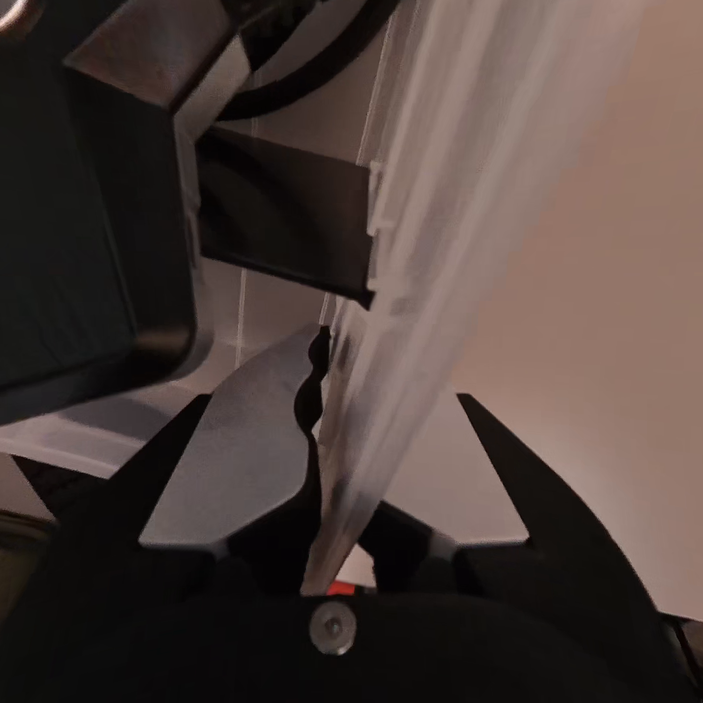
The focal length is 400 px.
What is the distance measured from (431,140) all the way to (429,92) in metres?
0.027

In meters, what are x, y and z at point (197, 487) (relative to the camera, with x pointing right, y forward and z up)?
(-0.028, 0.072, -0.025)

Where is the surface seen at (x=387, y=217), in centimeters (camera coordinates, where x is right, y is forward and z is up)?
(0.8, 9.1, 3.1)

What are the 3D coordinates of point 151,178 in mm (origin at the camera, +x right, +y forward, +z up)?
(-27, 54, 24)

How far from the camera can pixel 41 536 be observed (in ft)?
1.342

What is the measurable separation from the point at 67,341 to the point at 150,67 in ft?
0.125

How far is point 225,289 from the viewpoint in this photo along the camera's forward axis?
0.165 m

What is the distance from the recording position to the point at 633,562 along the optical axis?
26.1 cm

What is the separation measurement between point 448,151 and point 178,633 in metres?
0.097

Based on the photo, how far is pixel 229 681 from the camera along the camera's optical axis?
0.045m

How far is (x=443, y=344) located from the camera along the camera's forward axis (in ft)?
0.175

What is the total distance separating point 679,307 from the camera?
14.6 centimetres

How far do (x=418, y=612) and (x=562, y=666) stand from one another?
17mm

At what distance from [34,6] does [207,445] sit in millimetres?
71

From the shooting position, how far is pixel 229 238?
79 mm

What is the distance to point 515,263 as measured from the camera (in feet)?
0.471

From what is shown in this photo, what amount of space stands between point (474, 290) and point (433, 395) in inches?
0.69

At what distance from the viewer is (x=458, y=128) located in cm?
8.6
